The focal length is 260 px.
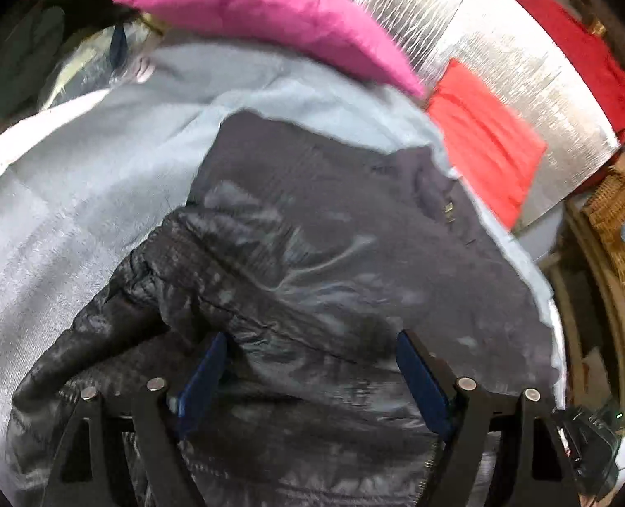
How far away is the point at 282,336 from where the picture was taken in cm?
10.9

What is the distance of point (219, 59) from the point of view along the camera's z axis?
252mm

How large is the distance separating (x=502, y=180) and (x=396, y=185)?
501mm

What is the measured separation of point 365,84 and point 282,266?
1.076 feet

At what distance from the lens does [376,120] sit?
1.010 ft

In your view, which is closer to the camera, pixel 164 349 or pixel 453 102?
pixel 164 349

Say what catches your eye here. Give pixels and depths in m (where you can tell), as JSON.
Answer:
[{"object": "silver mat", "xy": [517, 65]}, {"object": "light grey blanket", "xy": [63, 228]}, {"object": "pink cushion", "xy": [268, 26]}, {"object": "red folded cloth", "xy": [483, 143], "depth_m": 0.513}, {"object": "large black padded jacket", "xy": [310, 249], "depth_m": 0.132}, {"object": "wicker basket", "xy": [616, 212]}]

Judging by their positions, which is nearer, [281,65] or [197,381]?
[197,381]

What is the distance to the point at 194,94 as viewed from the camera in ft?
0.89

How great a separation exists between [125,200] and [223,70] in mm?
232

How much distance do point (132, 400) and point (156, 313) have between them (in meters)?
0.07

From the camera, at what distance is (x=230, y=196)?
0.14 m

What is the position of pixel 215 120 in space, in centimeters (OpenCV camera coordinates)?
(-10.5, -14.8, 23.6)

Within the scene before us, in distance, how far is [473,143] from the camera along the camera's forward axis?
1.700 ft

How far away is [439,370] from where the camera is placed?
74mm

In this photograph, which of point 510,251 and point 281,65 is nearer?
point 281,65

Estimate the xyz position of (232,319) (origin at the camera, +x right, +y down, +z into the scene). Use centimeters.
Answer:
(-3.7, 3.0, 10.9)

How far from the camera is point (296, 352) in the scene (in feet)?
0.36
